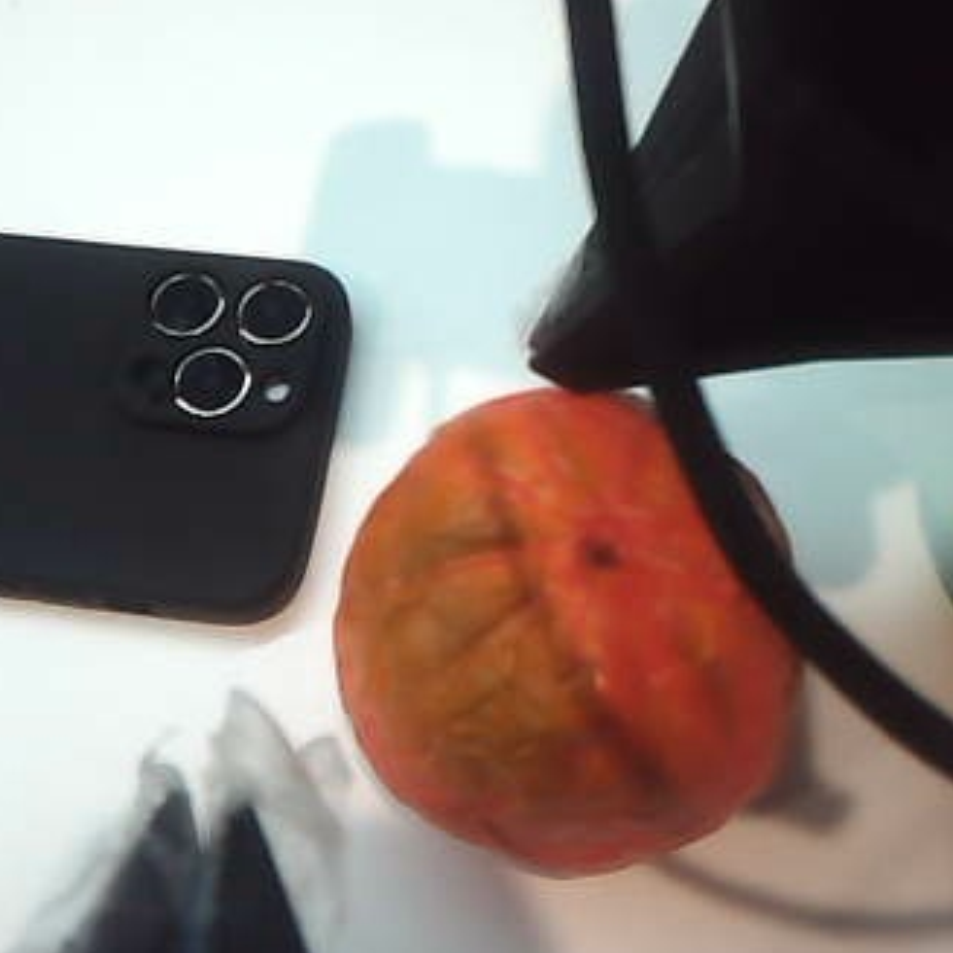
For a two-finger grasp, how wide is the fruit seen at (569, 683)?
(A) 12.0 centimeters
(B) 23.9 centimeters
(C) 47.7 centimeters
(D) 6.0 centimeters
-> D
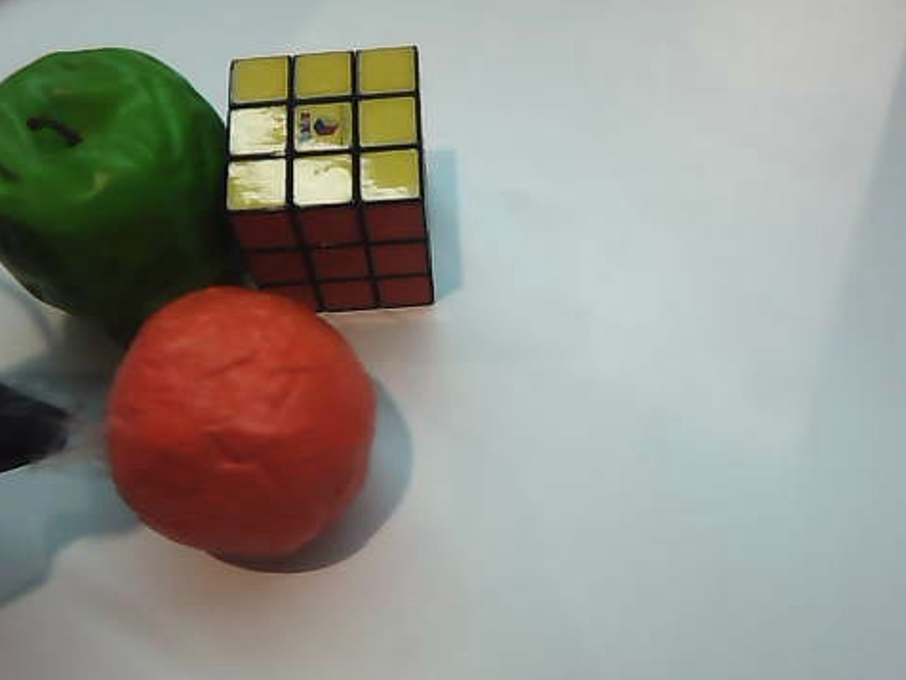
For a two-finger grasp, how wide is the wrinkled orange-red round fruit?
(A) 6.6 centimeters
(B) 3.0 centimeters
-> A
